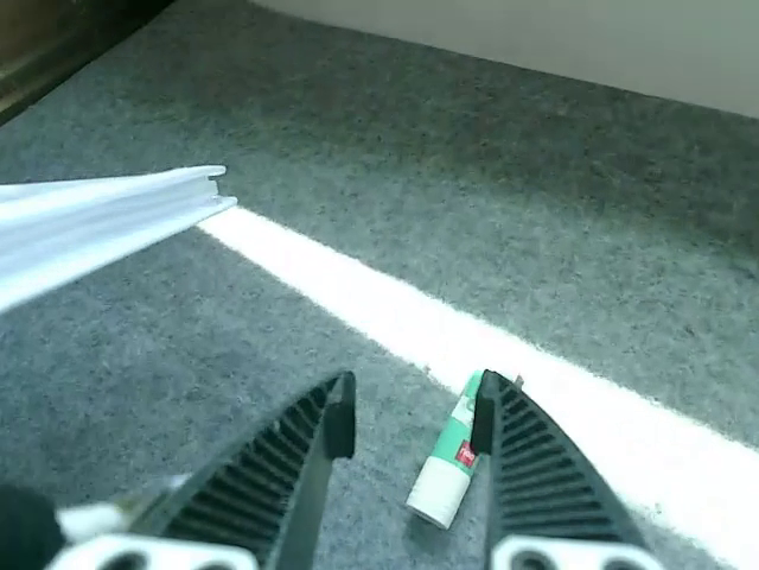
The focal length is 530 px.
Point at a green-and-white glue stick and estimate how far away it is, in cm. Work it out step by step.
Pixel: (448, 469)
Edges: (437, 438), (476, 456)
Size in the image = sqrt((476 - 437)^2 + (456 - 438)^2) = 43 px
Actual size ≈ 1.7 cm
Distance = focal length * actual size / size in the image = 530 * 1.7 / 43 = 21.0 cm
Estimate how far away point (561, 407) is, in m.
0.24
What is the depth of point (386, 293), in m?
0.29
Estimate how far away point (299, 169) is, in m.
0.37
